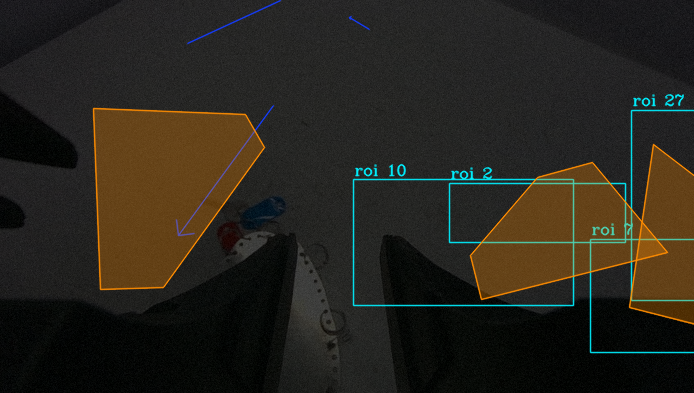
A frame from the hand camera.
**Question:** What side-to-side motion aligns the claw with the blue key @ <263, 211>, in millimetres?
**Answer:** left by 80 mm

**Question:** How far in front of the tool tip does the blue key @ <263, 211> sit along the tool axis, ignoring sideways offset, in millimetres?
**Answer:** 142 mm

